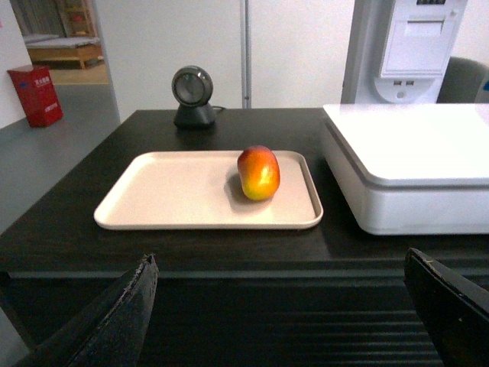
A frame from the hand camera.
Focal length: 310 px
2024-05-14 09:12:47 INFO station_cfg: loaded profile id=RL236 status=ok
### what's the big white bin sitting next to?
It's to the right of the beige tray on the dark counter.

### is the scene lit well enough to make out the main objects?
Yes, the main objects are easy to make out, though the lower part of the frame is quite dark.

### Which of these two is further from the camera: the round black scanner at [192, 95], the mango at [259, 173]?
Out of the round black scanner at [192, 95] and the mango at [259, 173], the one further from the camera is the round black scanner.

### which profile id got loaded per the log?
The log shows profile id RL236 was loaded.

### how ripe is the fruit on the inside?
Can't tell from the photo, since only its outer skin is visible.

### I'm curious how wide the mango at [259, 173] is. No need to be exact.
From the image, the width of the mango at [259, 173] is estimated at 2 inches.

